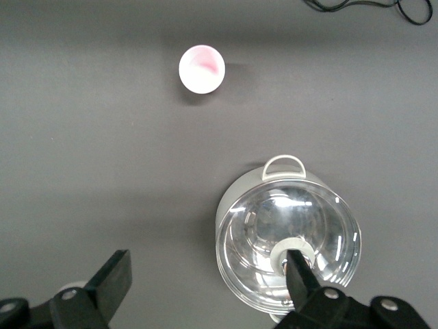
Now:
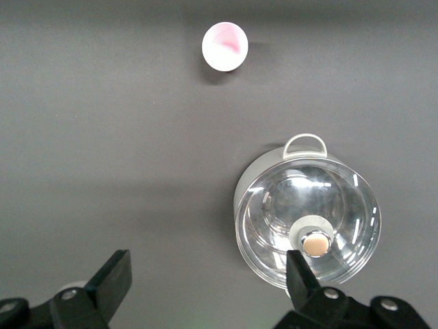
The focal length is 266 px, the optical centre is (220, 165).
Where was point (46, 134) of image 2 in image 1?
[21, 157]
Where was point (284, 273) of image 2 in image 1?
[266, 296]
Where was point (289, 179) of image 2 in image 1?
[271, 199]
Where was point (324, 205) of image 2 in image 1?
[306, 225]
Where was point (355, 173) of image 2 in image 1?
[334, 194]
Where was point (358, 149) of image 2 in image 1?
[338, 166]
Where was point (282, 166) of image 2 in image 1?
[262, 188]
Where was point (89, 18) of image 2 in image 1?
[65, 39]
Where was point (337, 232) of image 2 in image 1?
[318, 253]
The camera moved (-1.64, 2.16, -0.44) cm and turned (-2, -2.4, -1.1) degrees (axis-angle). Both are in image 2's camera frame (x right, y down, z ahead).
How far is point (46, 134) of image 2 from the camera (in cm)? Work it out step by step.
Match in image 1: (21, 157)
Lens distortion: small
Corrected for the turn = (21, 157) rotated by (2, 2.4, 1.1) degrees = (38, 144)
Parallax in y = 144 − 134 = 10 px
Pixels from centre = 144 − 165 = -21 px
Depth = (focal length × move down − pixels from centre × move ahead) / parallax = (266 × 2.16 − (-21) × (-0.44)) / 10 = (574.56 − 9.24) / 10 = 565.32 / 10 = 56.5 cm
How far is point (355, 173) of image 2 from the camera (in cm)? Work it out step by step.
Match in image 1: (334, 194)
Lens distortion: small
Corrected for the turn = (334, 194) rotated by (2, 2.4, 1.1) degrees = (347, 187)
Parallax in y = 187 − 173 = 14 px
Pixels from centre = 187 − 165 = 22 px
Depth = (focal length × move down − pixels from centre × move ahead) / parallax = (266 × 2.16 − 22 × (-0.44)) / 14 = (574.56 − (-9.68)) / 14 = 584.24 / 14 = 41.7 cm
